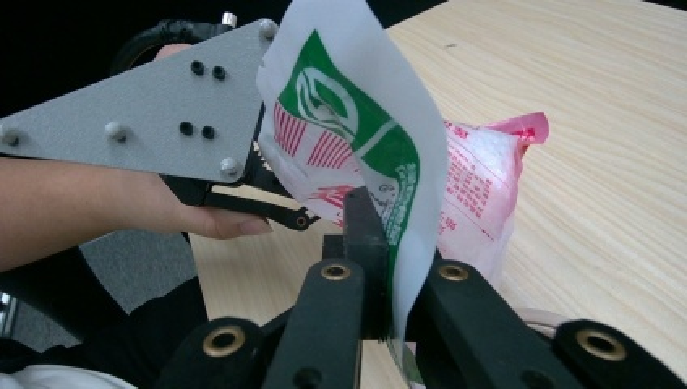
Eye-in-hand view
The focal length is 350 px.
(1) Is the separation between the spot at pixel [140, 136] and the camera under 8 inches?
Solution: yes
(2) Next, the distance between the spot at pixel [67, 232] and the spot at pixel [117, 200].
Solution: Somewhere around 2.4 inches.
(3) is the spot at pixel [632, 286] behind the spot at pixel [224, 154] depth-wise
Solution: yes
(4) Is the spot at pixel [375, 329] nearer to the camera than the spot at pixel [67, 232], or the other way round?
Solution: the spot at pixel [375, 329]
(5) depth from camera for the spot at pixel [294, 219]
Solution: Roughly 7.4 inches.
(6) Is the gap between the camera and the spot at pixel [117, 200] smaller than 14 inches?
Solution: yes
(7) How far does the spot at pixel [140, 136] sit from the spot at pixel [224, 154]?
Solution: About 1.0 inches apart.
